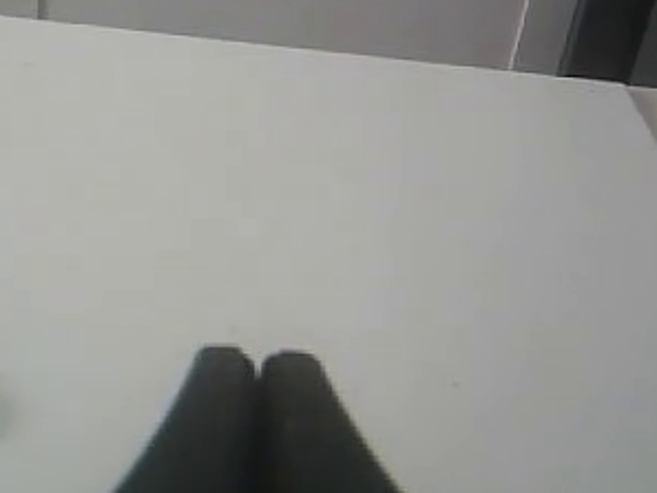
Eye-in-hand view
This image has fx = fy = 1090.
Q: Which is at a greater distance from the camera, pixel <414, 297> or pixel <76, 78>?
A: pixel <76, 78>
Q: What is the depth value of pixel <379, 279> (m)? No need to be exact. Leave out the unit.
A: 0.55
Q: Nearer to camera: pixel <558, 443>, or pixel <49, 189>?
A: pixel <558, 443>
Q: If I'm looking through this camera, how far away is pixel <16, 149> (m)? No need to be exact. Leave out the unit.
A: 0.60
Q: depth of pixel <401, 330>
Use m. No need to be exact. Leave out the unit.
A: 0.52
